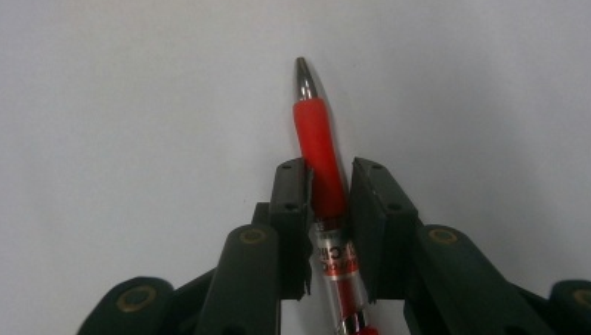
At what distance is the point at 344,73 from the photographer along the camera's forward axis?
115mm

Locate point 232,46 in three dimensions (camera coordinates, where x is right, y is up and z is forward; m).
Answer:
(-0.023, 0.045, 0.119)

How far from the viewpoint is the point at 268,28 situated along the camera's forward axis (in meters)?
0.119

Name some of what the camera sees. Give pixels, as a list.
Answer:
- red pen (319, 151)

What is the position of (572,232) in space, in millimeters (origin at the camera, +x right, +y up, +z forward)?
(92, -22, 106)

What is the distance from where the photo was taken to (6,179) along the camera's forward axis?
0.391 ft

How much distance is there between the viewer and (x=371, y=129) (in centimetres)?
11.3

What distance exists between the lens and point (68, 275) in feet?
0.377

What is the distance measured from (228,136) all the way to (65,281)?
3.09 inches

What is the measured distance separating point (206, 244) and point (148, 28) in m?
0.084

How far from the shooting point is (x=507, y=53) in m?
0.113

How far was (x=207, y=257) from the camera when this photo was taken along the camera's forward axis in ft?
0.369

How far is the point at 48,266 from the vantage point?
115 mm

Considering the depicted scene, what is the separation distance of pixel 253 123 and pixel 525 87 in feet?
0.315

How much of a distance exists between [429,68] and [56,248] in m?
0.149
